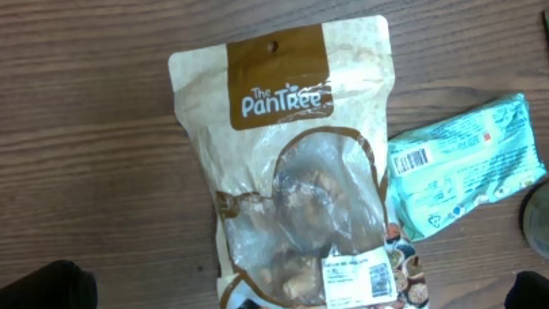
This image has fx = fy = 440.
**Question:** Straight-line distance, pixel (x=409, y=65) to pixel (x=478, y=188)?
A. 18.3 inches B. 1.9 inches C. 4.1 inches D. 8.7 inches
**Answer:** C. 4.1 inches

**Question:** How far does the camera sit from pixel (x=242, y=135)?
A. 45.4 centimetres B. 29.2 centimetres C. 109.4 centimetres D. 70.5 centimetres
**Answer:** B. 29.2 centimetres

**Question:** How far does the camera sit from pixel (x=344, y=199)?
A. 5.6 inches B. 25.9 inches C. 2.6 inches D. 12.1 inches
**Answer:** D. 12.1 inches

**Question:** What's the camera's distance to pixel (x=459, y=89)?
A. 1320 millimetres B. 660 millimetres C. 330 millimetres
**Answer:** C. 330 millimetres

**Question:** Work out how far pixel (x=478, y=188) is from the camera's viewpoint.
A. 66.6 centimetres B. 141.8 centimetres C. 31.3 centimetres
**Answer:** C. 31.3 centimetres

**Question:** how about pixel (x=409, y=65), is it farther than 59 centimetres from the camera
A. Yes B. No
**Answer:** B. No

